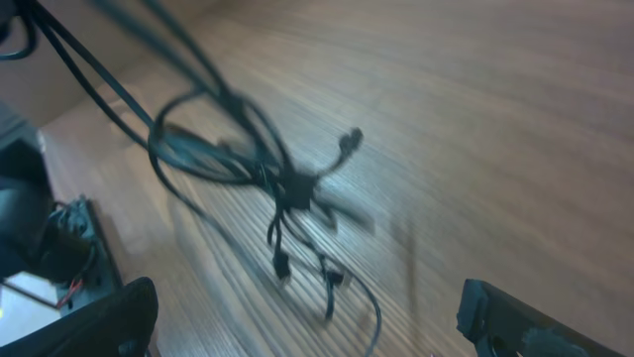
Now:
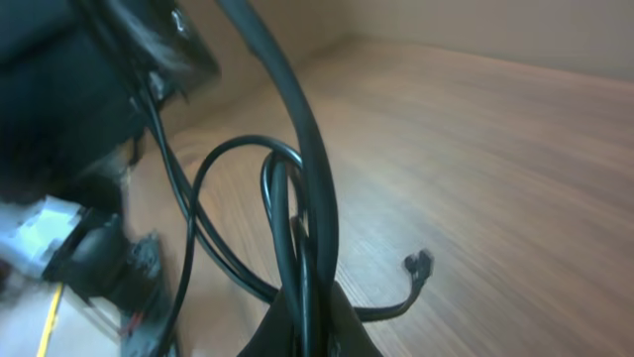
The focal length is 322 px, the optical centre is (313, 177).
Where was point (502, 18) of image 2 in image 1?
out of view
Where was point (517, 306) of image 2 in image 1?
[456, 212]
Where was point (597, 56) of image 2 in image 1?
out of view
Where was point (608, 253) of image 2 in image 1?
[533, 152]
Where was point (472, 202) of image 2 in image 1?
[411, 121]
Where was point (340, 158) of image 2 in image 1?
[277, 92]
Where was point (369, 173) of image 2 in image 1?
[309, 104]
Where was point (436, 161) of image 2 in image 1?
[375, 84]
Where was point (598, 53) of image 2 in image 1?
out of view
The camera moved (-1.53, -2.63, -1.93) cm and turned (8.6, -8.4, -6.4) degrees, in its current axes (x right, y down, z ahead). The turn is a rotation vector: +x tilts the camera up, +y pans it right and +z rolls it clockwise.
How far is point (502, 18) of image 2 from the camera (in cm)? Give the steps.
Match in image 1: out of view, so can't triangulate
Depth ≈ 59.4 cm
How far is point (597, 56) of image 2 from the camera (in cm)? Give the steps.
Match in image 1: out of view, so can't triangulate
Depth ≈ 50.5 cm
